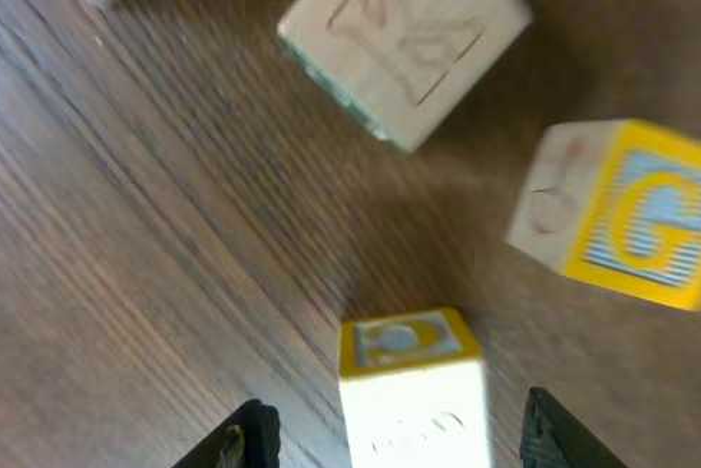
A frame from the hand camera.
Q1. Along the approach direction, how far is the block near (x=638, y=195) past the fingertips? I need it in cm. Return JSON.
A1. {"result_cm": 1.2}

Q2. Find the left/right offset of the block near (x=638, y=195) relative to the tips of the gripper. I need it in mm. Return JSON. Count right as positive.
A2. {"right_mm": 48}

